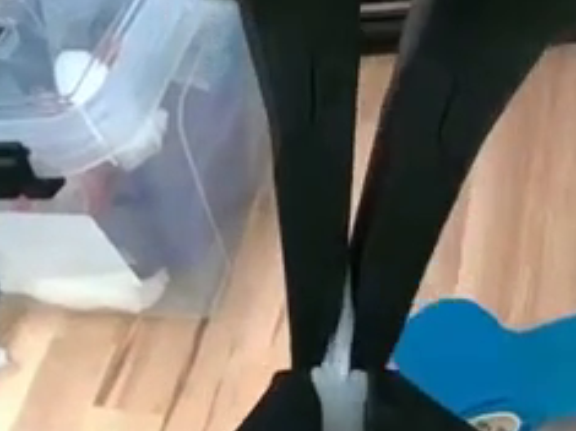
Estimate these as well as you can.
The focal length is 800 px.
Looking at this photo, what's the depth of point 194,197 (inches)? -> 15.9 in
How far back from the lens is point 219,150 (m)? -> 0.429 m
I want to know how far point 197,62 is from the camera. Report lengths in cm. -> 38.8 cm
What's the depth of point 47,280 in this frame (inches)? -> 16.9 in
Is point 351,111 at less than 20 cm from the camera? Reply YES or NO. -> YES
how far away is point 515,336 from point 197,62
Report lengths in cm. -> 19.8 cm
